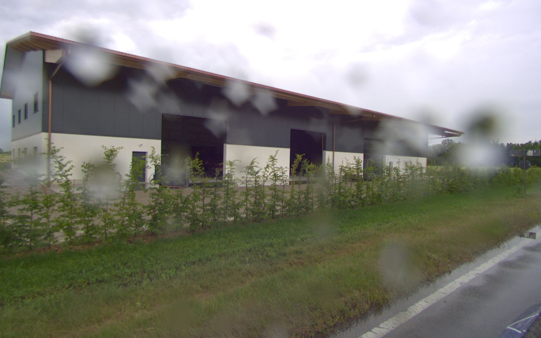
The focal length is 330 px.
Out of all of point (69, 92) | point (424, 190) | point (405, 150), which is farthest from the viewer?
point (405, 150)

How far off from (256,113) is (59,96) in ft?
52.3

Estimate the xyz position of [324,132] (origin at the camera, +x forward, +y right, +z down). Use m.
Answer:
(37.78, 6.23, -4.03)

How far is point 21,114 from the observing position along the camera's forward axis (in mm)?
27046

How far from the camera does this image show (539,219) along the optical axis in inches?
370

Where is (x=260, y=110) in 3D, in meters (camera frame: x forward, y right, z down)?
(30.55, -0.92, -5.29)

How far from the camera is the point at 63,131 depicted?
64.2 ft

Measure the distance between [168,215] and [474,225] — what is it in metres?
6.98

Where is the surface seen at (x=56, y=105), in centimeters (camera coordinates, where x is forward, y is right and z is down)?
(1922, -1302, -370)

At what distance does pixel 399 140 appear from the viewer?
163 feet

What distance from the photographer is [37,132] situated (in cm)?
1988

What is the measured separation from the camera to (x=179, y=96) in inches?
977

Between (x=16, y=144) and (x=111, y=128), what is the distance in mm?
16318

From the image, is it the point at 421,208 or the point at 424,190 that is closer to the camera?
the point at 421,208

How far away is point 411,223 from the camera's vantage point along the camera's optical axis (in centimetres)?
951

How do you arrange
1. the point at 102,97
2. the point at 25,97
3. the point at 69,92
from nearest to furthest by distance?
the point at 69,92 < the point at 102,97 < the point at 25,97

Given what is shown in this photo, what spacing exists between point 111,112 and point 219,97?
29.6 ft

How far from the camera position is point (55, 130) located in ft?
63.2

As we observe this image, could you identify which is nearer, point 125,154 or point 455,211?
point 455,211

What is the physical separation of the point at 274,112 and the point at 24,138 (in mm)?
21147

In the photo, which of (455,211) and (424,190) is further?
(424,190)

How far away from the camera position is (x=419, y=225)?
907 centimetres

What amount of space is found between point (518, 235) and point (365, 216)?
168 inches
